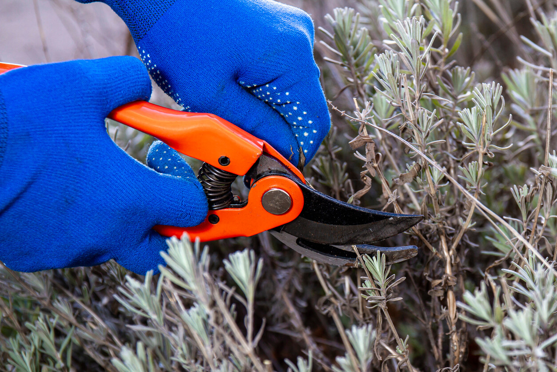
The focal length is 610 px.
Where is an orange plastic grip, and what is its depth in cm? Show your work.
Pixel: (194, 134)
Edges: (116, 109), (258, 156)
Span in pixels = sqrt((258 - 116)**2 + (156 - 109)**2) = 150 px
Real span ~ 6.4 cm
Depth = focal length * real span / span in pixels = 610 * 6.4 / 150 = 26.0 cm
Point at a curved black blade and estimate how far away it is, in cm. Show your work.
Pixel: (342, 251)
Edges: (269, 231), (415, 255)
Span in pixels = sqrt((415 - 269)**2 + (255 - 231)**2) = 148 px
Real span ~ 6.6 cm
Depth = focal length * real span / span in pixels = 610 * 6.6 / 148 = 27.2 cm
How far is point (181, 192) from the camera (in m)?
0.262
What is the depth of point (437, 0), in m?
0.288
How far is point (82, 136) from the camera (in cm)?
24.4
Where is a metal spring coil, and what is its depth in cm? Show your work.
Pixel: (216, 185)
Edges: (206, 163), (225, 207)
Span in pixels = sqrt((225 - 206)**2 + (207 - 163)**2) = 48 px
Real span ~ 2.2 cm
Depth = focal length * real span / span in pixels = 610 * 2.2 / 48 = 28.0 cm
